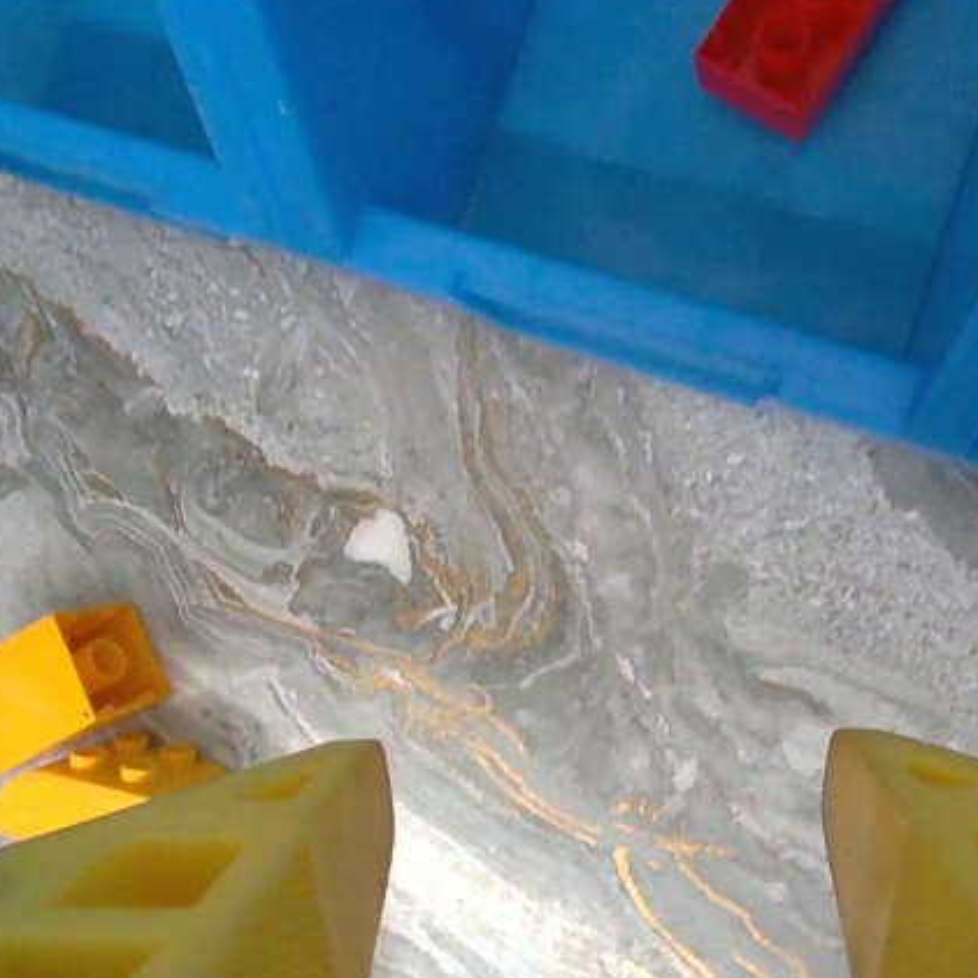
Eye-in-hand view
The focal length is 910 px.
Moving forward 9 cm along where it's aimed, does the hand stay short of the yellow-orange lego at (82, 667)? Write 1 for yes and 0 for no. 1
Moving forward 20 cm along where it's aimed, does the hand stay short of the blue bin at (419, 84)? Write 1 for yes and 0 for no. 0
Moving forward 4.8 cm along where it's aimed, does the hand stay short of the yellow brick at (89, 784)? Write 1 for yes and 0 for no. 1
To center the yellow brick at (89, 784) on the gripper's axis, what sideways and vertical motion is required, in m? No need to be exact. Left by 0.14 m / down by 0.11 m
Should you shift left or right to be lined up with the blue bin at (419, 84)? Left
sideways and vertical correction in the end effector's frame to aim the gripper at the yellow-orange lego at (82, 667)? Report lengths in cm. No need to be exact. Left by 14 cm / down by 9 cm
